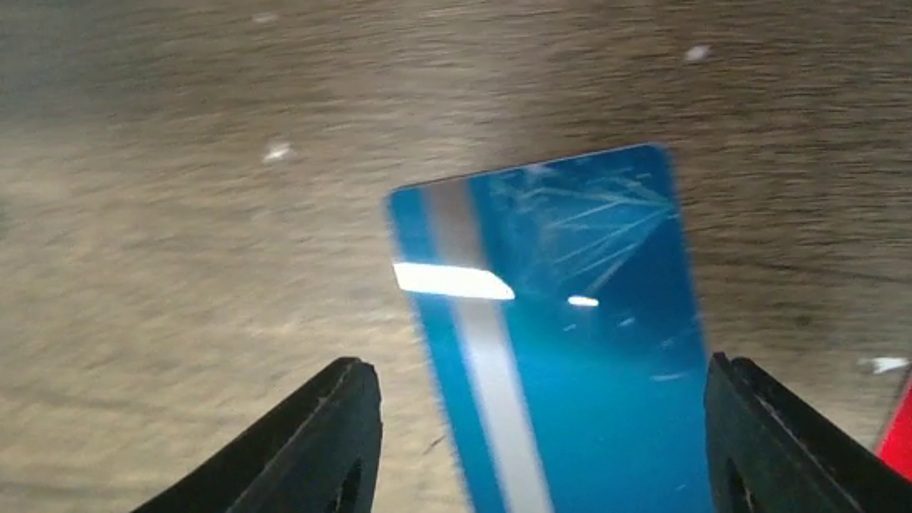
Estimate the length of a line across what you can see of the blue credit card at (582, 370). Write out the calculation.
True size ~ 5.3 cm
Edge pixels: (442, 397), (703, 348)
Apparent size = sqrt((703 - 442)**2 + (397 - 348)**2) = 266 px
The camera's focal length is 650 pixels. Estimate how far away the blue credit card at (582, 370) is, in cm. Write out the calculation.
Distance = focal length * true size / apparent size = 650 * 5.3 / 266 = 13.0 cm
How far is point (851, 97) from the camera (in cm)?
10.3
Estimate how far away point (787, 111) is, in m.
0.106
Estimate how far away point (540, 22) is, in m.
0.112
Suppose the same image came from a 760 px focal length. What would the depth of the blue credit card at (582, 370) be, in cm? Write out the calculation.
Distance = focal length * true size / apparent size = 760 * 5.3 / 266 = 15.1 cm
